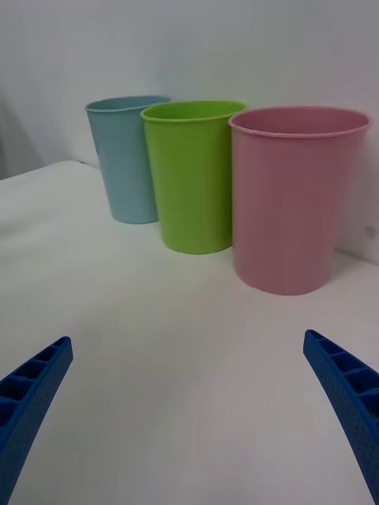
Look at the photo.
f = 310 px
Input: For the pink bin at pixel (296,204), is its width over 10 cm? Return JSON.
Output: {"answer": true}
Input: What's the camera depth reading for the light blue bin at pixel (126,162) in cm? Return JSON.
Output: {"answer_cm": 55.9}
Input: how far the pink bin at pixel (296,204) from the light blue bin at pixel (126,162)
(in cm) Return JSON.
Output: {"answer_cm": 32.7}
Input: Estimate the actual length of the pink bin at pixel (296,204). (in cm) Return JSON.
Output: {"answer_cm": 26.2}
